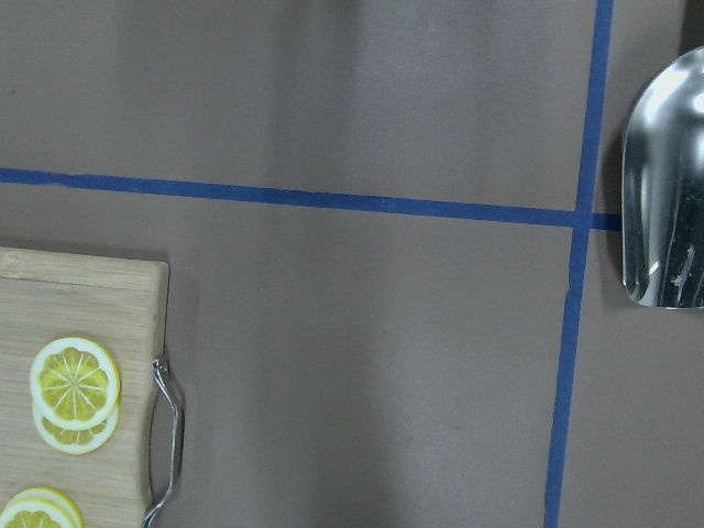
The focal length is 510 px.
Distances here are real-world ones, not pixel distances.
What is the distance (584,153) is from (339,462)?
251 mm

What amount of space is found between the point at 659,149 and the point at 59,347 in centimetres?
38.2

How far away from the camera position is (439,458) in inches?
12.95

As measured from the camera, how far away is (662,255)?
29.9 cm

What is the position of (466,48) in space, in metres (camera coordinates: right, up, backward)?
(0.071, 0.134, -0.318)

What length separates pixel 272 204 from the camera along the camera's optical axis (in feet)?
1.09

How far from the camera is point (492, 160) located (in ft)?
1.05

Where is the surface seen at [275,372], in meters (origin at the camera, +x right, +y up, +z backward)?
(-0.051, -0.073, -0.336)

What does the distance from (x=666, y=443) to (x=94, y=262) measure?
38.0 cm

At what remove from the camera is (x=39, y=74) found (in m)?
0.34

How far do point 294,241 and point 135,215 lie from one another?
109mm

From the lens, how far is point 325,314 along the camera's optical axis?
33.2 cm

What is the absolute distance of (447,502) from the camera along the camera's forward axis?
0.33 metres

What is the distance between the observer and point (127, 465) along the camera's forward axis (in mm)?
329

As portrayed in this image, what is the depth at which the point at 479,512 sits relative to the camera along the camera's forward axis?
32.8cm

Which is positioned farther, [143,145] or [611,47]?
[143,145]

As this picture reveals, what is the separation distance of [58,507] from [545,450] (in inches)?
12.44

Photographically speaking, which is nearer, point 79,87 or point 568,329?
point 568,329

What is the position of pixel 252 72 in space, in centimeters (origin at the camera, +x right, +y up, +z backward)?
(-6.6, 12.4, -33.0)

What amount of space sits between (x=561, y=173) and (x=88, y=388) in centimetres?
32.7
